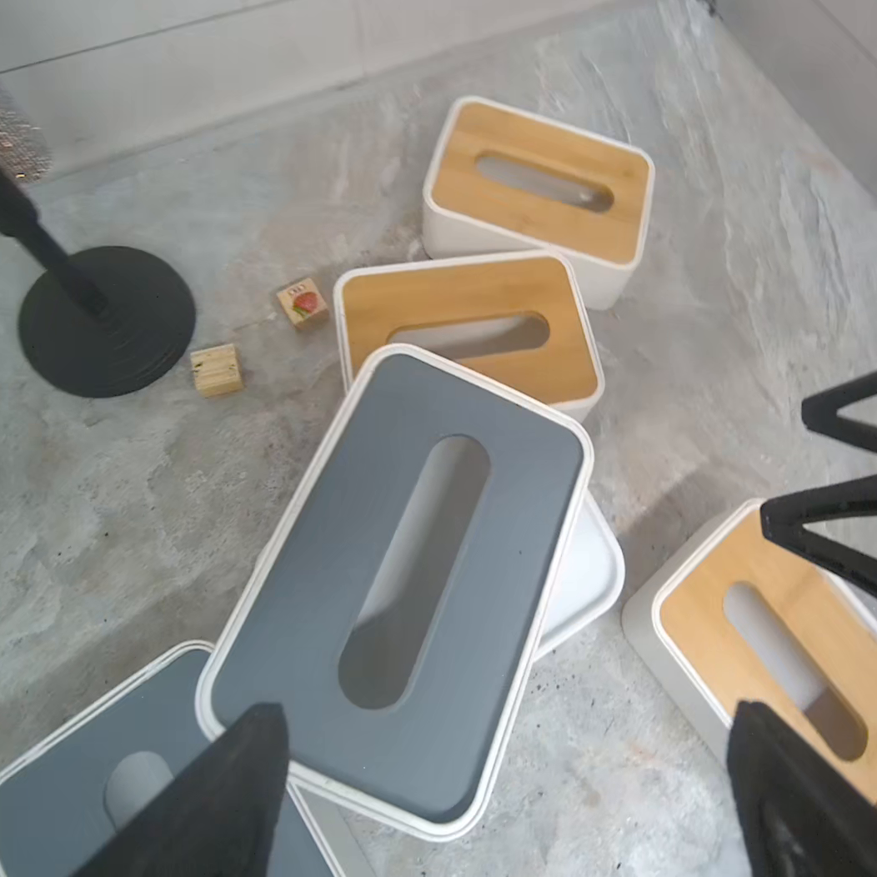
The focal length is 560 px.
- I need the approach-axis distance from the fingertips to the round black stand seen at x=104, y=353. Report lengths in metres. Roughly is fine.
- Around 0.30 metres forward.
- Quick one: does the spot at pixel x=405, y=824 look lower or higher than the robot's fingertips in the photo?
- In the photo, the spot at pixel x=405, y=824 appears lower than the robot's fingertips.
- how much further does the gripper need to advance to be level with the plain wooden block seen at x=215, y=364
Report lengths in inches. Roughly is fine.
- About 12 inches along the axis.
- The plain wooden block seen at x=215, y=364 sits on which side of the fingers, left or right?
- Left, that's it.
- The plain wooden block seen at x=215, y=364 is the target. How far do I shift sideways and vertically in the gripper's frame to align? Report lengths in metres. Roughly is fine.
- You'd move 0.21 metres to the left and 0.07 metres down.
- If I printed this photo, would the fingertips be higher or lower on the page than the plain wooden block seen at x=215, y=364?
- In the photo, the fingertips appear lower than the plain wooden block seen at x=215, y=364.
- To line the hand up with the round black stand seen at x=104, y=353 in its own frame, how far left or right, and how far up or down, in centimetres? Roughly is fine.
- The alignment correction needed for the round black stand seen at x=104, y=353 in the gripper frame is 29 centimetres to the left and 6 centimetres down.
